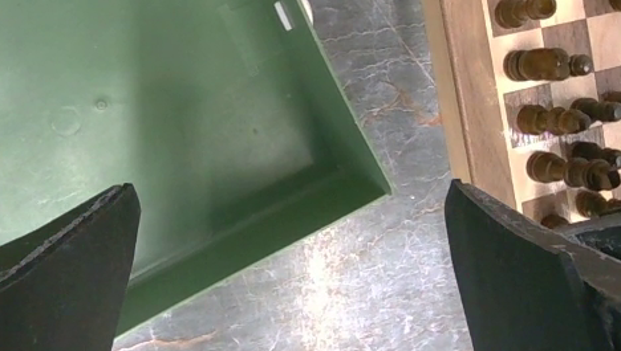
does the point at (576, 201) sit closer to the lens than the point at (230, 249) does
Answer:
Nope.
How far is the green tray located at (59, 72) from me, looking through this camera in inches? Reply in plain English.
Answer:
From where the picture was taken, the green tray located at (59, 72) is about 10.7in away.
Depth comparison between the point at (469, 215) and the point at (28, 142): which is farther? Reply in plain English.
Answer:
Of the point at (469, 215) and the point at (28, 142), the one with the larger depth is the point at (28, 142).
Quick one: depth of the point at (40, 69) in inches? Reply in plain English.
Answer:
From where the picture was taken, the point at (40, 69) is about 10.6in away.
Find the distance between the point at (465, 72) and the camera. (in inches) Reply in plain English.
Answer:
From the lens, the point at (465, 72) is about 11.9in away.
